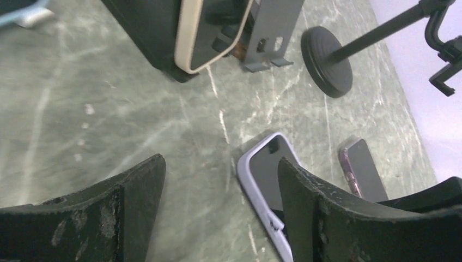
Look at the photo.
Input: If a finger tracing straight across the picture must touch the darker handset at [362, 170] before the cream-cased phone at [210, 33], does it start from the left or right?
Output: Right
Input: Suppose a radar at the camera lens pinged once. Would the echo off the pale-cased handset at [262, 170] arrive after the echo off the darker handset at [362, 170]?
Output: No
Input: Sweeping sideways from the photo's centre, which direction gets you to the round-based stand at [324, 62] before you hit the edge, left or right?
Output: Right
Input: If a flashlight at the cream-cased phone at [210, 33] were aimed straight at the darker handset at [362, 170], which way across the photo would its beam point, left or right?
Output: Right
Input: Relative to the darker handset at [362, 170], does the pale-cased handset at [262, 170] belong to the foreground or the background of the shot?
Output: The foreground
